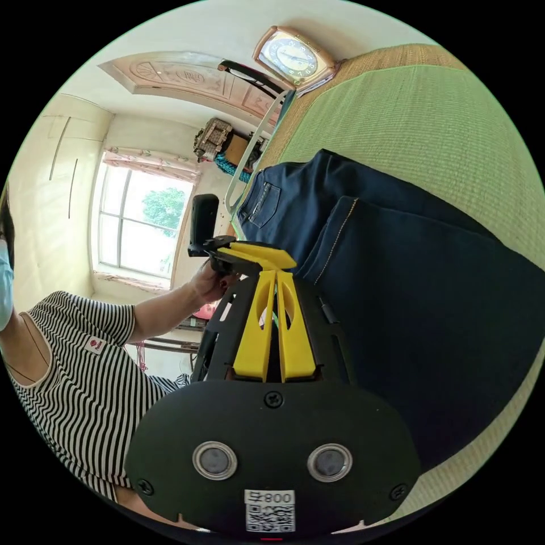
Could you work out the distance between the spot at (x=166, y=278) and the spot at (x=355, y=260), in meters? About 5.013 meters
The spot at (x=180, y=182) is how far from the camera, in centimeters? About 284.7 centimeters
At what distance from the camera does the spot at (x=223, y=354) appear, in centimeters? About 6.4 centimeters
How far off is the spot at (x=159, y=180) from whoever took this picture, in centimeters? About 264.6 centimeters
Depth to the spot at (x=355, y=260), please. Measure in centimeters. About 22.8 centimeters
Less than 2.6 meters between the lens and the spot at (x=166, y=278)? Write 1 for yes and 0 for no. 0
